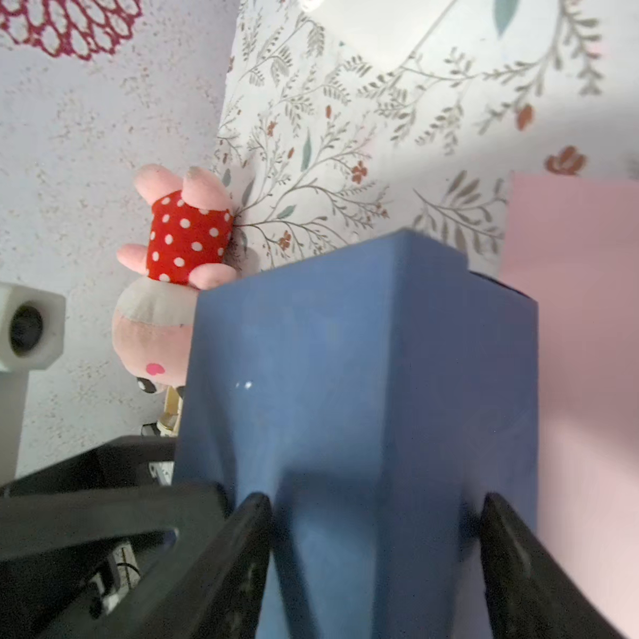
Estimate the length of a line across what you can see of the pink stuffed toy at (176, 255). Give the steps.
Physical span: about 17.8 cm
Endpoints: (168, 385), (182, 179)
Span in pixels = sqrt((182 - 168)^2 + (385 - 179)^2) = 206 px
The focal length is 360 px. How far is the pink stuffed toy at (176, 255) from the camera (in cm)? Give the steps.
Depth = focal length * physical span / span in pixels = 360 * 17.8 / 206 = 31.1 cm
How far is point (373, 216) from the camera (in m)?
0.225
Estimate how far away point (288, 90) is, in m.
0.307
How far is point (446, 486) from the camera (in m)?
0.089
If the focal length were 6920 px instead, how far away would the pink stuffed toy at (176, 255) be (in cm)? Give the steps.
Depth = focal length * physical span / span in pixels = 6920 * 17.8 / 206 = 597.9 cm
